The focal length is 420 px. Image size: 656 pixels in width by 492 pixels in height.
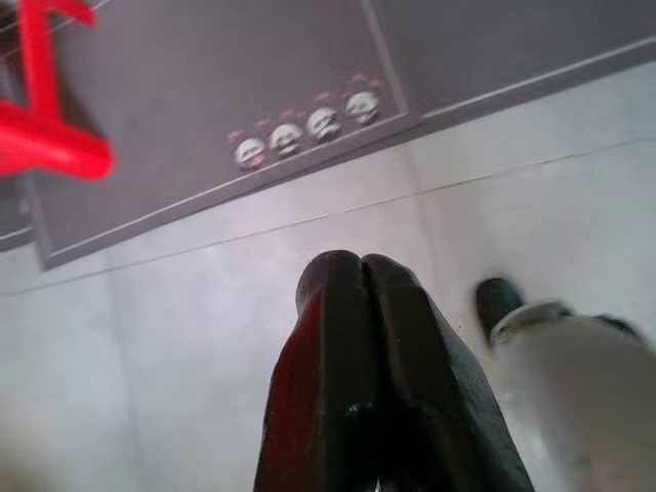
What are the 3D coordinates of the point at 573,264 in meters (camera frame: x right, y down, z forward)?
(0.336, 0.027, 0.588)

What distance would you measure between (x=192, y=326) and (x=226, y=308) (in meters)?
0.072

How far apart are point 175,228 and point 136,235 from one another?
80 millimetres

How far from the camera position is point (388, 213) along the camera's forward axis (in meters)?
0.648

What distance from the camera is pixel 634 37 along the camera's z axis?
56.8cm

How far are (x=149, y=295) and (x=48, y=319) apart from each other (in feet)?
0.749

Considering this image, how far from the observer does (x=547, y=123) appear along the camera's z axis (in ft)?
1.950

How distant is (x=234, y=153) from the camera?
27.86 inches

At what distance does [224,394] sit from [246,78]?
1.719ft

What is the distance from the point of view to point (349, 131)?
0.660 m

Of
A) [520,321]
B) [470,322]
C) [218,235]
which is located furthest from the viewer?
[218,235]

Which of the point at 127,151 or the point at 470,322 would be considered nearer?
the point at 470,322

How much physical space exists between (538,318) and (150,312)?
65.6 cm

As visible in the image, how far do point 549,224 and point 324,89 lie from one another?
38.8cm

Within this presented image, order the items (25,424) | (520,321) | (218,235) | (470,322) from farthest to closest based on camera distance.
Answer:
(25,424) > (218,235) > (470,322) > (520,321)

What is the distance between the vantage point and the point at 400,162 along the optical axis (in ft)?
2.113

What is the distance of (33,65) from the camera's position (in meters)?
0.661

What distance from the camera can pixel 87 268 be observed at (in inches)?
31.09

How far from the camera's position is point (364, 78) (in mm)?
655

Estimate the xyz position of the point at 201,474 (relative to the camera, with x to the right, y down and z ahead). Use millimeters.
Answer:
(-217, 389, 729)

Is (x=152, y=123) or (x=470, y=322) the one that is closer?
(x=470, y=322)

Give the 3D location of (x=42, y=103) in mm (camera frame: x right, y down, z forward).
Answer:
(-438, -218, 660)
